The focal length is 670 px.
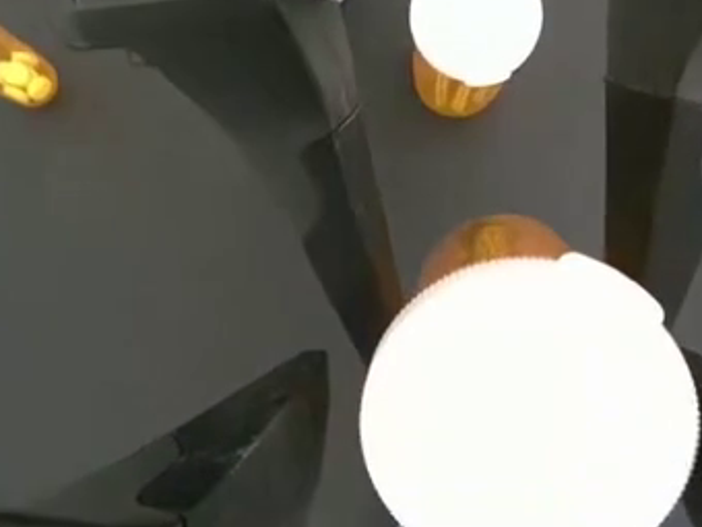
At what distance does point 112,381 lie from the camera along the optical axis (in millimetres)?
293

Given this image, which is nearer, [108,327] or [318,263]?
[318,263]

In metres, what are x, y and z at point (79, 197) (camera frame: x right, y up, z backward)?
(-0.114, 0.028, -0.297)

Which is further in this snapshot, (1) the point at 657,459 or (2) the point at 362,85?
(2) the point at 362,85

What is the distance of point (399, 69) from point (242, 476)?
0.25 m

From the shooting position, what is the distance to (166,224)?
0.29 m

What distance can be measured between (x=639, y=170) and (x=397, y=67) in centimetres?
20.2

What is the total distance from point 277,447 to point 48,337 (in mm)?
245

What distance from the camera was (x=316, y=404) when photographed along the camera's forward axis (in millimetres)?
98

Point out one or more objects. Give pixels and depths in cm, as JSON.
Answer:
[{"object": "white cap", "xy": [529, 410], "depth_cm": 8.8}]

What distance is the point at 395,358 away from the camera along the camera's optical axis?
90mm

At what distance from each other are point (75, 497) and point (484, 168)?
24.7 cm

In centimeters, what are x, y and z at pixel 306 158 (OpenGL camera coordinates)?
(-0.6, 1.5, -9.9)

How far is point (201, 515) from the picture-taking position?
0.203 feet

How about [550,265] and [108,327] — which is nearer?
[550,265]

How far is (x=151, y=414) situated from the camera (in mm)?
291

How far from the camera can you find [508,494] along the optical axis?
3.58 inches

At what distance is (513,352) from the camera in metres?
0.09
